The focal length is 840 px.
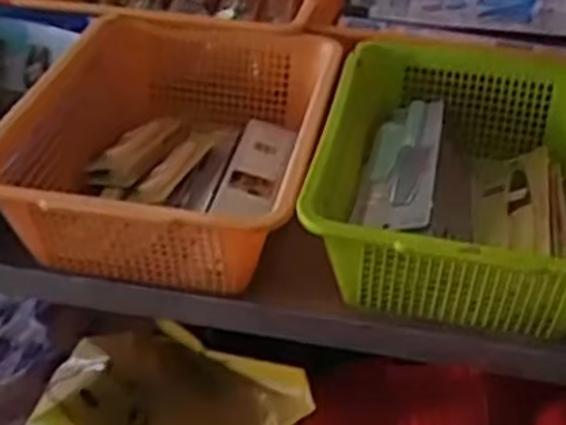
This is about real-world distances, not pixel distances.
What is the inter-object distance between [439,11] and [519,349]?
55.1 cm

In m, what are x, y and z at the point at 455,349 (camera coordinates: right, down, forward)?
(0.153, 0.121, 0.744)

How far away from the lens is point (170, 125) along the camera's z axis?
3.232 feet

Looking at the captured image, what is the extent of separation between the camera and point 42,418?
107.9 cm

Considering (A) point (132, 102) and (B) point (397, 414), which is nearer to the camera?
(A) point (132, 102)

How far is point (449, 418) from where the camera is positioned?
3.806 feet

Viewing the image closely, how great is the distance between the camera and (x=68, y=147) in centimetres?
105.5

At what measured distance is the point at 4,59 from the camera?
1.03 meters

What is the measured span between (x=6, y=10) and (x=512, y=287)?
27.39 inches

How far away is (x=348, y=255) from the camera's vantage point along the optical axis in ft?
2.29

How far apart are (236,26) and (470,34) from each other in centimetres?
30.1

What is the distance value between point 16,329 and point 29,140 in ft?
1.25

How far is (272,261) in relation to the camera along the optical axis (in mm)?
868

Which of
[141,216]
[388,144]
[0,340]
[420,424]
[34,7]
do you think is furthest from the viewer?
[0,340]

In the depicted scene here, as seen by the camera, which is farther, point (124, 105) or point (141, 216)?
point (124, 105)

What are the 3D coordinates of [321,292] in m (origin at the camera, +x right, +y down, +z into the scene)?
(0.041, 0.085, 0.900)

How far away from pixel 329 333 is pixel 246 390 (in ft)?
1.68

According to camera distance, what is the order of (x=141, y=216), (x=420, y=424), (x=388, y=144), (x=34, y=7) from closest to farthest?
(x=141, y=216) < (x=388, y=144) < (x=34, y=7) < (x=420, y=424)

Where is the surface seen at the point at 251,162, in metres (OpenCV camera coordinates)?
(-0.034, -0.054, 0.913)

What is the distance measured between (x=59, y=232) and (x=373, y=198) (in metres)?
0.30

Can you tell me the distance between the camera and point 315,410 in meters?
1.17

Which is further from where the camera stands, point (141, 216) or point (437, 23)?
point (437, 23)

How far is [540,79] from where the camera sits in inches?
37.87
